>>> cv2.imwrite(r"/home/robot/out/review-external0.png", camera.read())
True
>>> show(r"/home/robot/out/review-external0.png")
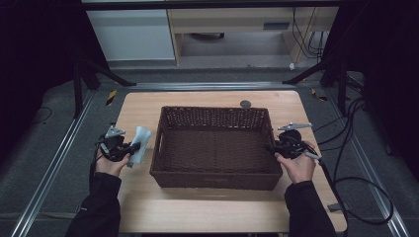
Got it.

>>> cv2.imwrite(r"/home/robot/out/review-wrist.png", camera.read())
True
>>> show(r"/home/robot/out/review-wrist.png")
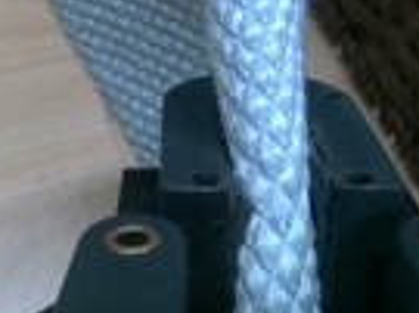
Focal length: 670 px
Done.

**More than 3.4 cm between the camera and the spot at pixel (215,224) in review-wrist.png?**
yes

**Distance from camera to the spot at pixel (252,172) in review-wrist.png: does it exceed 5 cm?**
yes

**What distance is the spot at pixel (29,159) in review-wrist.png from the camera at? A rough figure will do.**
around 19 cm

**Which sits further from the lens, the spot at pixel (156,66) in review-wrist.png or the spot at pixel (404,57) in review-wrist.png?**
the spot at pixel (404,57) in review-wrist.png

